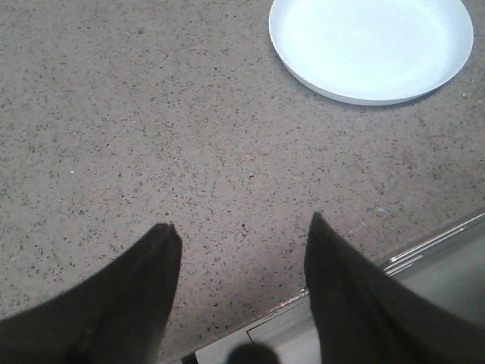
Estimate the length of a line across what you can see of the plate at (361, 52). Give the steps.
Real size ~ 16.5 cm
Edges: (277, 52), (470, 52)
Size in the image = 470 - 277 = 193 px
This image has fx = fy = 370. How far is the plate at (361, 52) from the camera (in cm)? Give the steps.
Distance = focal length * real size / size in the image = 370 * 16.5 / 193 = 31.6 cm
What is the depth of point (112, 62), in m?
0.366
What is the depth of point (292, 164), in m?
0.301
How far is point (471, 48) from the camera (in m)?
0.321
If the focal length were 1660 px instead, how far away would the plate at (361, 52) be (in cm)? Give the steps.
Distance = focal length * real size / size in the image = 1660 * 16.5 / 193 = 141.9 cm
